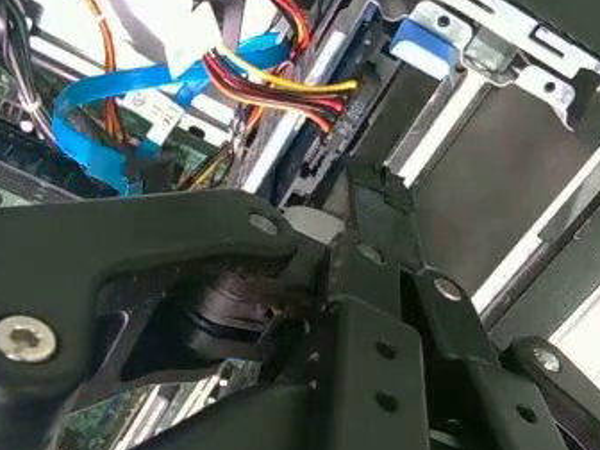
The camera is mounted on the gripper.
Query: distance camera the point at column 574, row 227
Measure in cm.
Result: Roughly 20.4 centimeters
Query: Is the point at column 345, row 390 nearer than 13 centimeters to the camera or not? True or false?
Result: True
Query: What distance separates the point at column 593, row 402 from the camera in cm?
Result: Roughly 10.8 centimeters
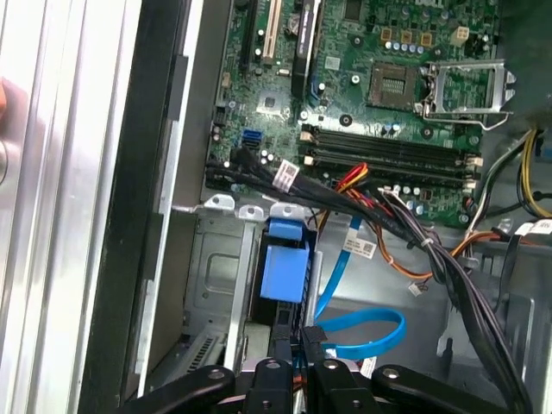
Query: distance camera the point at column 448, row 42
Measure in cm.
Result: Roughly 31.3 centimeters
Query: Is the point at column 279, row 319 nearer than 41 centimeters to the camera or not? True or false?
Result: True
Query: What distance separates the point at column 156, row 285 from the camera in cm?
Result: Roughly 16.3 centimeters
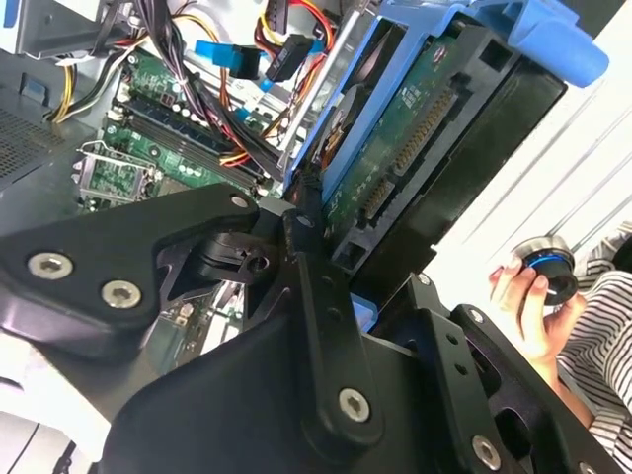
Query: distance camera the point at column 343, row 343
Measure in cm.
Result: Roughly 7.3 centimeters
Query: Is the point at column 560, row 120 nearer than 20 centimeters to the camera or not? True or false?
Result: False
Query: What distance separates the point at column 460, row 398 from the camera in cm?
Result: Roughly 7.4 centimeters
